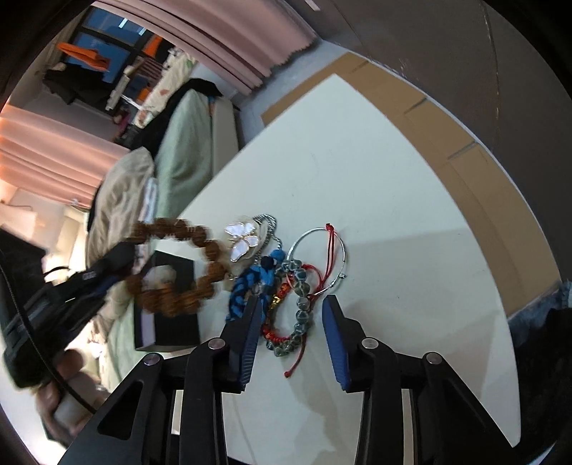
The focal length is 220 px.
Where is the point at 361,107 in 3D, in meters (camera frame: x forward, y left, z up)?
(0.162, -0.065, 0.124)

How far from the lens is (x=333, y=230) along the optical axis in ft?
0.507

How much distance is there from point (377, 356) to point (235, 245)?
151 millimetres

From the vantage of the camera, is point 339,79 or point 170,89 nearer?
point 339,79

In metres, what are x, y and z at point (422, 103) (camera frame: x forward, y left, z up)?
(0.550, -0.472, 0.505)

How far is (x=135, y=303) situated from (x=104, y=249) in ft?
2.277

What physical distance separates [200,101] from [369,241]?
123.5 centimetres

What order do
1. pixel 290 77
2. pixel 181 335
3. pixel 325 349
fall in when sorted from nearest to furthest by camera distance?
pixel 325 349
pixel 181 335
pixel 290 77

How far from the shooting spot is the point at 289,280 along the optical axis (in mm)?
163

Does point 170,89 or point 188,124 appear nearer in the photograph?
point 188,124

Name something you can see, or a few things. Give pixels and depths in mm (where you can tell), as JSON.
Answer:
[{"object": "grey bead bracelet", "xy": [300, 315]}, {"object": "butterfly pendant", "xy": [243, 240], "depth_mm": 189}, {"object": "blue braided cord", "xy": [250, 283]}]

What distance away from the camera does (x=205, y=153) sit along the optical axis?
0.747m

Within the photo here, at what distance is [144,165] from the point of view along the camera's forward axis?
631mm

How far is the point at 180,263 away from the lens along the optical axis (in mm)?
256

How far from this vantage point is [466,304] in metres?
0.086

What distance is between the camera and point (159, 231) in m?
0.152

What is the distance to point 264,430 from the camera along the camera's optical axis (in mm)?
141

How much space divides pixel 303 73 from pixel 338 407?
4.921 ft
